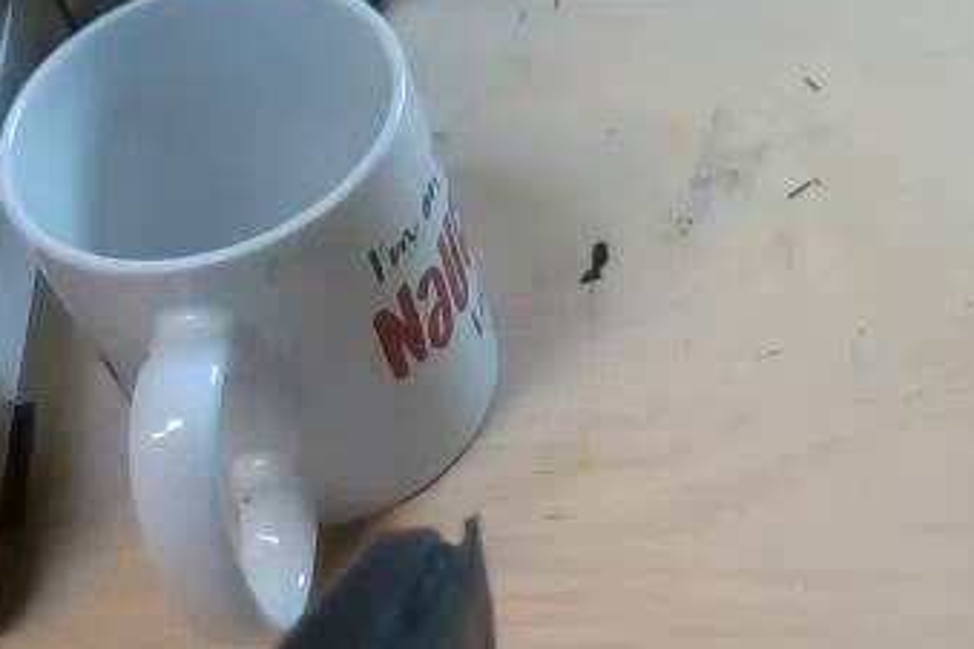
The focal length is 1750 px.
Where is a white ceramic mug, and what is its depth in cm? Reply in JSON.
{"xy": [225, 188], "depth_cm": 40.7}
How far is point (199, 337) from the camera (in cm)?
32.7
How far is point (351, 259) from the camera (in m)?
0.339
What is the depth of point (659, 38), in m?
0.485
